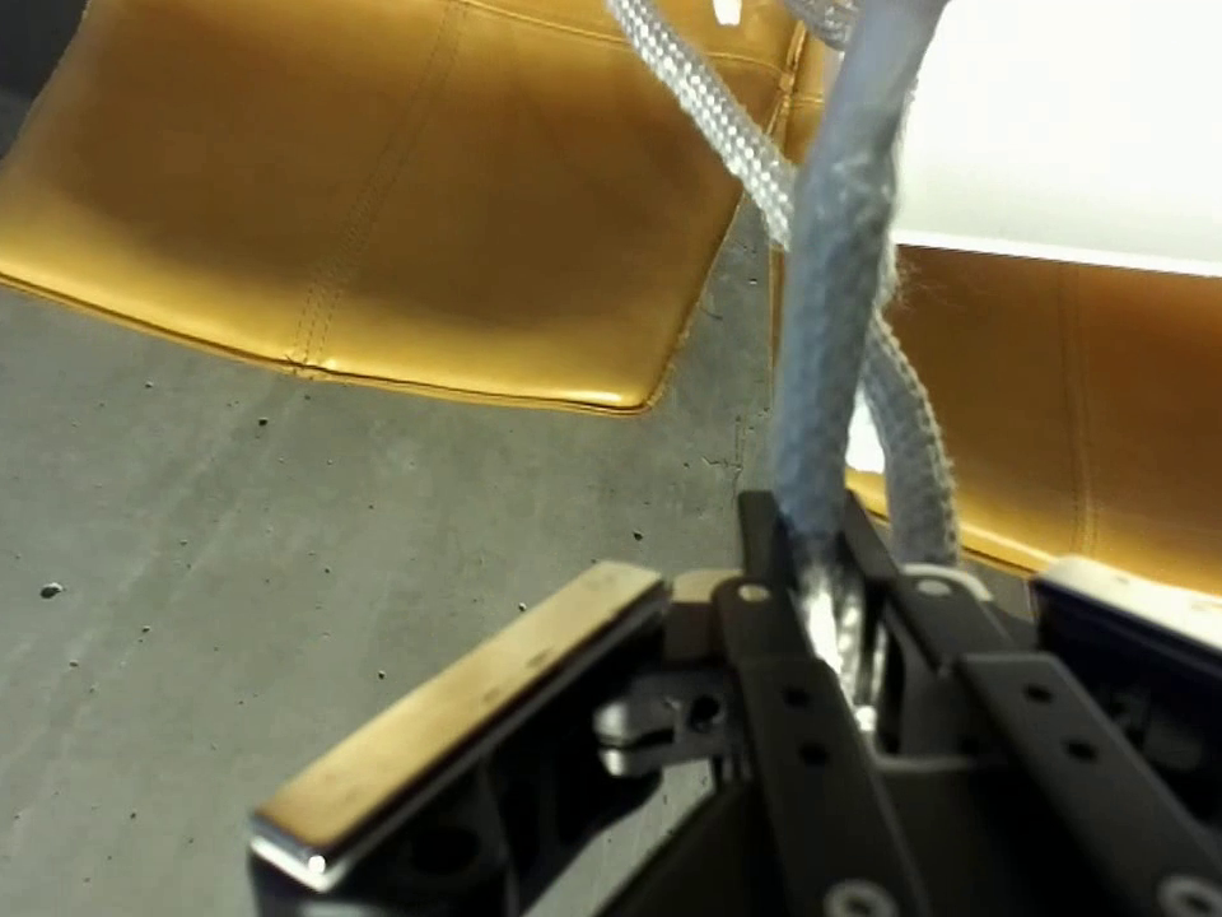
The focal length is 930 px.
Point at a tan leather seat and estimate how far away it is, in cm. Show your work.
Location: (367, 192)
Endpoints: (11, 150), (730, 218)
Apparent size = √((730 − 11)² + (218 − 150)²) = 722 px
True size ≈ 37.1 cm
Depth = focal length × true size / apparent size = 930 × 37.1 / 722 = 47.8 cm
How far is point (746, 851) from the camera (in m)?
0.085
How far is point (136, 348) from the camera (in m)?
0.580
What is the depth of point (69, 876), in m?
0.407
